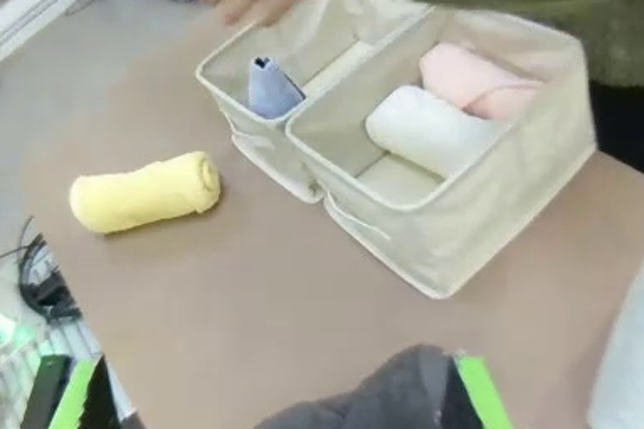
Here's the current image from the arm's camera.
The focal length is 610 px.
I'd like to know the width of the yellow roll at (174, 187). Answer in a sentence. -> I'd estimate 7.5 cm.
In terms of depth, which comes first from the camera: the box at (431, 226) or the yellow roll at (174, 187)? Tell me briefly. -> The box, I think.
